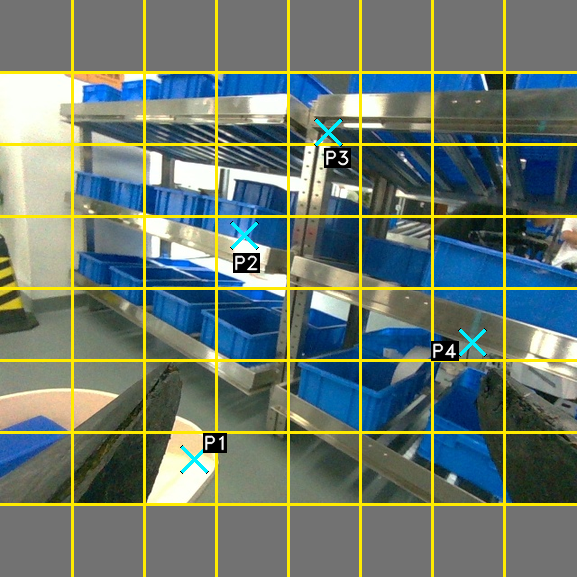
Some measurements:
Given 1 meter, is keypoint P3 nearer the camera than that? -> no
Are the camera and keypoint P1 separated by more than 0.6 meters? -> no
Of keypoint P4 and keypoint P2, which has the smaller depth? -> keypoint P4
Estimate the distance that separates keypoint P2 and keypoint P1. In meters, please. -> about 1.100 meters
